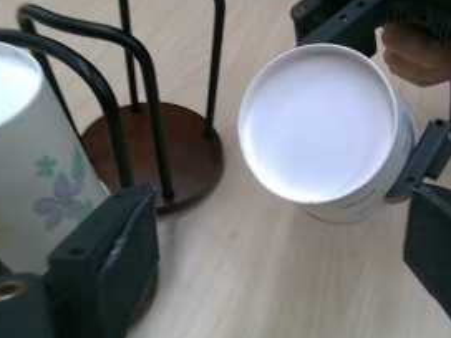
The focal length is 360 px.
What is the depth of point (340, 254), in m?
0.243
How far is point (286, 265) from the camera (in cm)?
23.3
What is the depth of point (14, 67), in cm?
12.1
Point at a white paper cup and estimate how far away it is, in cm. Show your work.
Location: (325, 126)
Endpoints: (286, 198), (365, 56)
Size in pixels = √((365 − 286)² + (198 − 56)²) = 162 px
Actual size ≈ 5.1 cm
Distance from the camera = focal length × actual size ÷ size in pixels = 360 × 5.1 ÷ 162 = 11.3 cm
